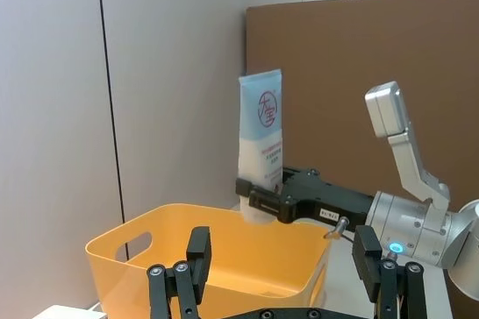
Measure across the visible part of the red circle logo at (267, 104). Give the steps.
Real span ≈ 3.8 cm
Opposite edges: (267, 91), (267, 127)
Span in the image = 127 - 91 = 36 px
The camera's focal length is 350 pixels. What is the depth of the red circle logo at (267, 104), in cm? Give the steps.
Distance = focal length * real span / span in the image = 350 * 3.8 / 36 = 36.9 cm
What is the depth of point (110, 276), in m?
0.421
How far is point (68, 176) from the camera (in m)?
0.456
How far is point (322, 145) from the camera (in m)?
0.867
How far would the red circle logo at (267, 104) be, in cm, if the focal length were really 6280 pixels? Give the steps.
Distance = focal length * real span / span in the image = 6280 * 3.8 / 36 = 662.9 cm
